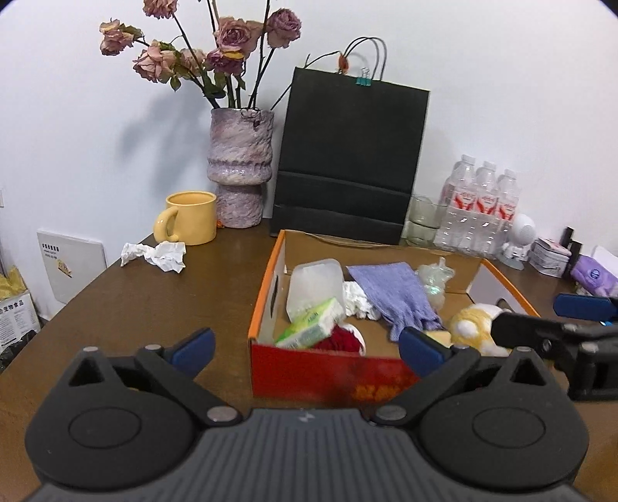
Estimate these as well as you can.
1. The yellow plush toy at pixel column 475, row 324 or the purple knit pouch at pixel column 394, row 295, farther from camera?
The purple knit pouch
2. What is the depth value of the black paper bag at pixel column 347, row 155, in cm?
Roughly 49.6 centimetres
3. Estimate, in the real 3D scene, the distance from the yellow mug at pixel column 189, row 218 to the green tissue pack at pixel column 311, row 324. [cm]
Roughly 32.0 centimetres
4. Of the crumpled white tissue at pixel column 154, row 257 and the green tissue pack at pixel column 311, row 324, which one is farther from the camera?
The crumpled white tissue
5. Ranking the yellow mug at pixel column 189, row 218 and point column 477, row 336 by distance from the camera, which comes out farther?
The yellow mug at pixel column 189, row 218
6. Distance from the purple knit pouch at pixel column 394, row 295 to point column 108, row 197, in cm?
Roughly 80.6 centimetres
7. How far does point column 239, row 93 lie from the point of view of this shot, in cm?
Roughly 44.7 centimetres
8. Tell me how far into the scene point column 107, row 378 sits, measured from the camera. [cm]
Roughly 6.4 centimetres
